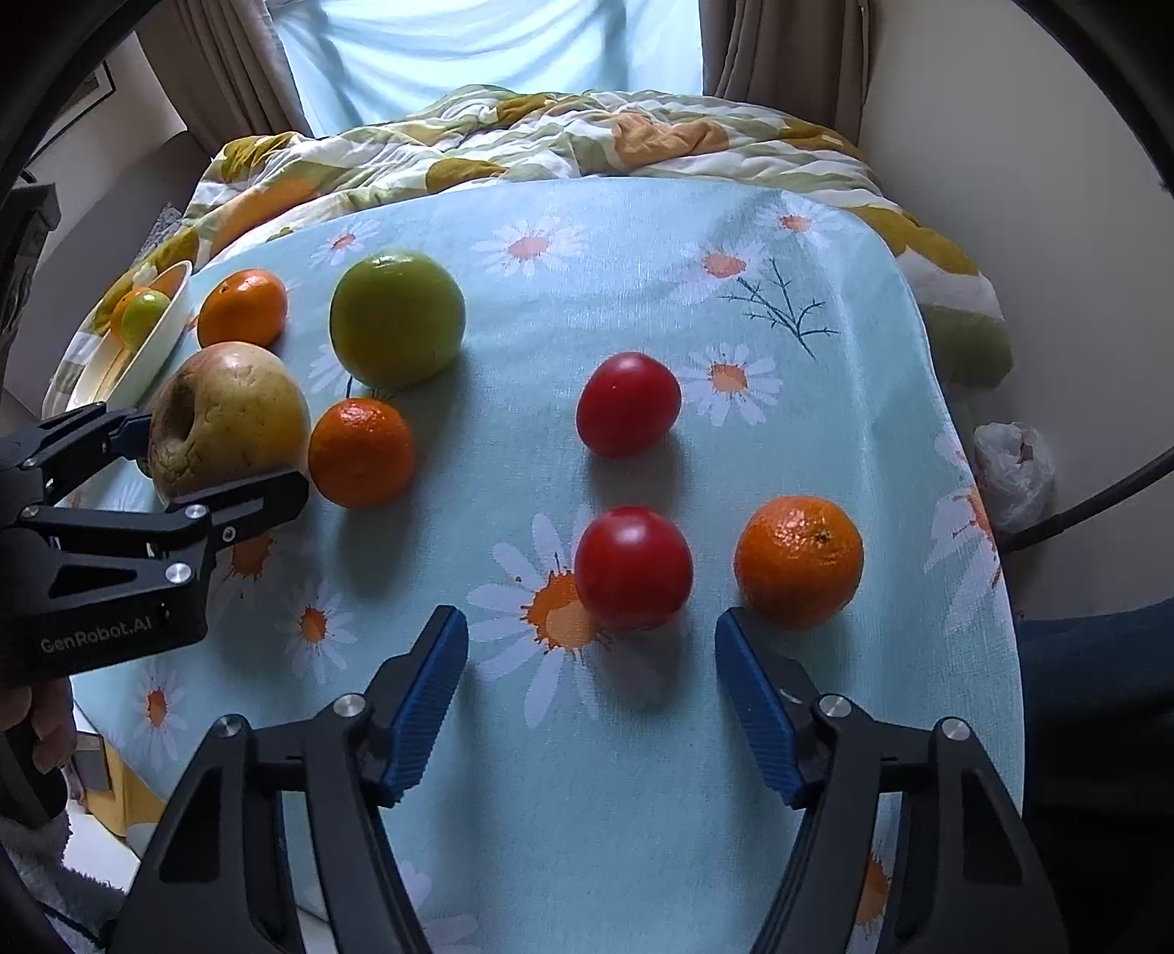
In this image, is the red tomato @ (633, 566) narrower than 2 centimeters? Return JSON. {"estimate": false}
Depth estimate for the red tomato @ (633, 566), please. Report lengths in cm. Return JSON. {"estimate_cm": 11}
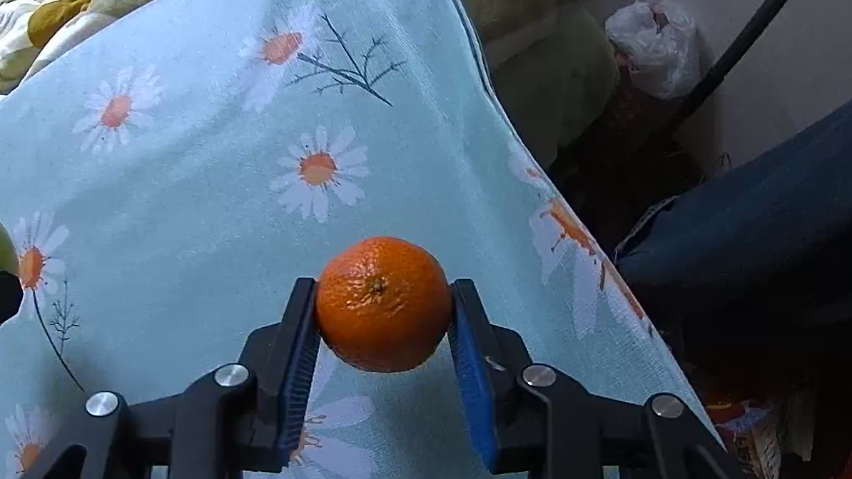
In this image, is the mandarin @ (384, 302) narrower than 1 centimeter? Return JSON. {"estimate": false}
Depth estimate for the mandarin @ (384, 302), please. Report lengths in cm. Return JSON. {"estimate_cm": 10}
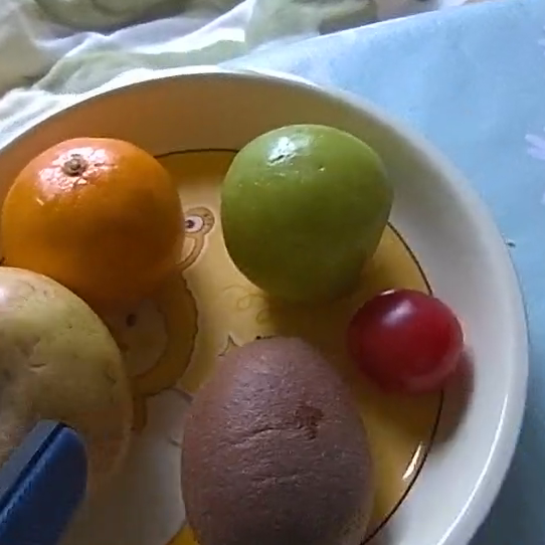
In this image, is the cherry tomato @ (404, 341) narrower than 2 centimeters? Return JSON. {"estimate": false}
Depth estimate for the cherry tomato @ (404, 341), please. Report lengths in cm. Return JSON. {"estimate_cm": 17}
